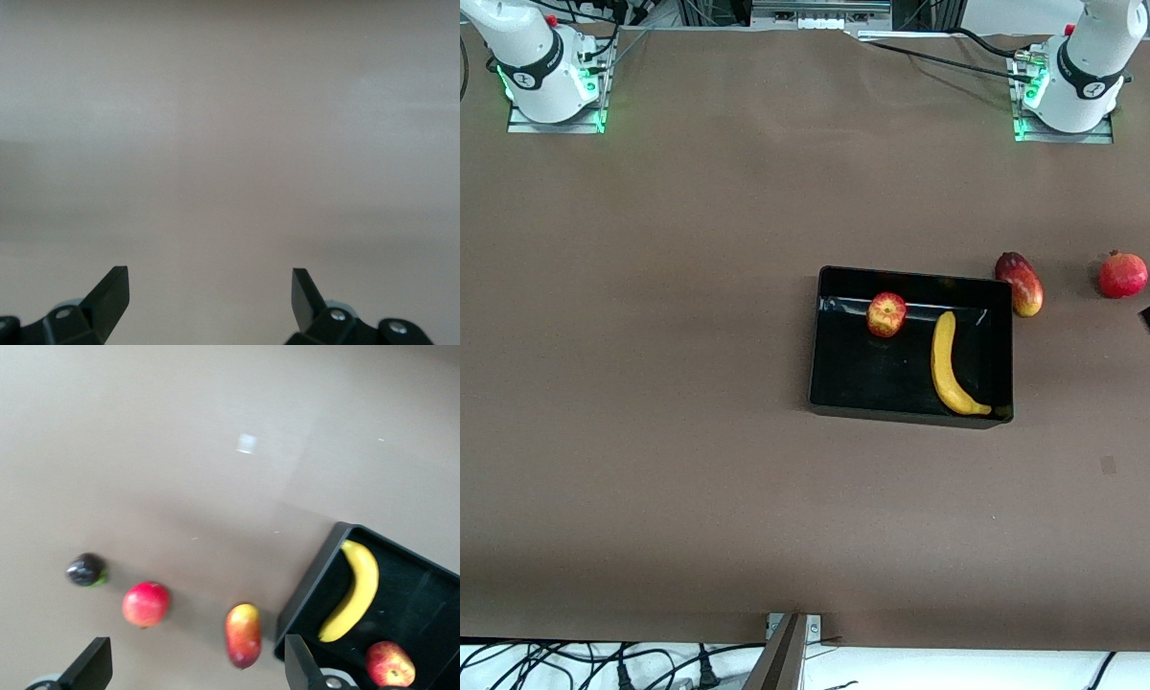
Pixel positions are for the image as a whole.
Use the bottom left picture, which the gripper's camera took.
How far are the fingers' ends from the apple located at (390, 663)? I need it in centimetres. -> approximately 44.8 centimeters
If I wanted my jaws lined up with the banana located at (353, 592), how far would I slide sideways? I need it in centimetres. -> right by 23.3 centimeters
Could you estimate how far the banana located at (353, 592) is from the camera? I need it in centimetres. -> approximately 48.5 centimeters
